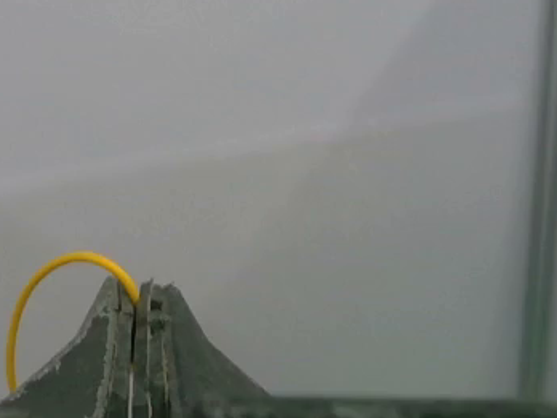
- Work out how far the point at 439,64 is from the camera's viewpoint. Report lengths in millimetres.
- It's 905 mm away.
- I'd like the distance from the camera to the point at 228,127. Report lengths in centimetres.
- 76.8 cm from the camera.
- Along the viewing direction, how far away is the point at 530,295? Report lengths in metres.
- That's 1.107 m.
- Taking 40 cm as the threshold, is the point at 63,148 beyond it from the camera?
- Yep.
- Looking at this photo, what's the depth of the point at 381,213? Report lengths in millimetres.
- 908 mm or so.
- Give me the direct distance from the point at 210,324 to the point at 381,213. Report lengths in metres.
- The distance is about 0.264 m.
